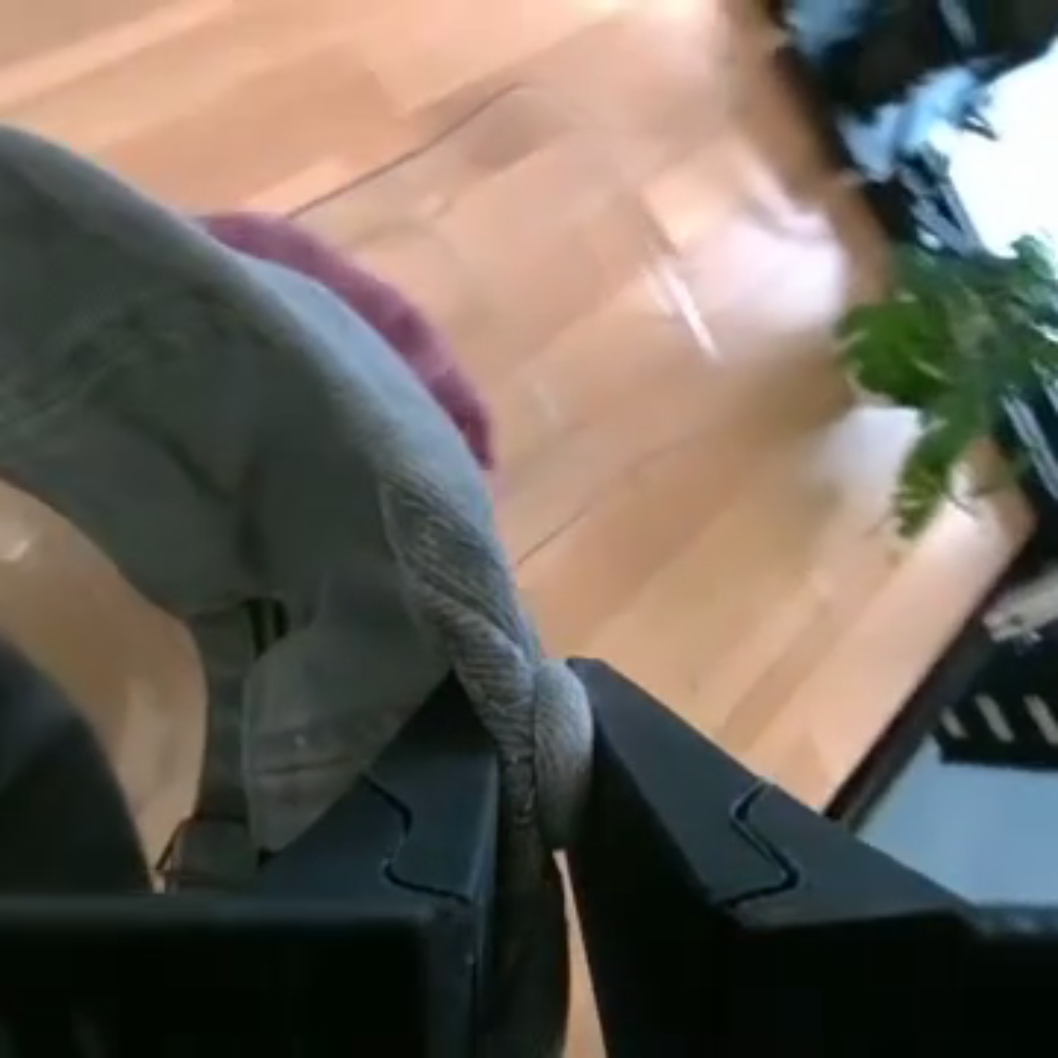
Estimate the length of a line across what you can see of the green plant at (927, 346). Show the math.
Actual size ≈ 10.3 cm
Edge pixels: (877, 299), (1000, 413)
Apparent size = √((1000 - 877)² + (413 - 299)²) = 168 px
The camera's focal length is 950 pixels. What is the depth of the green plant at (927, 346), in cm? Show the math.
Distance from the camera = focal length × actual size / apparent size = 950 × 10.3 / 168 = 58.2 cm
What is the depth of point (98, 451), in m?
0.157
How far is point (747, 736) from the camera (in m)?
0.574
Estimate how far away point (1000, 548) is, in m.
0.732
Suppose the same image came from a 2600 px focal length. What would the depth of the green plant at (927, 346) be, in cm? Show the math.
Distance from the camera = focal length × actual size / apparent size = 2600 × 10.3 / 168 = 159.4 cm
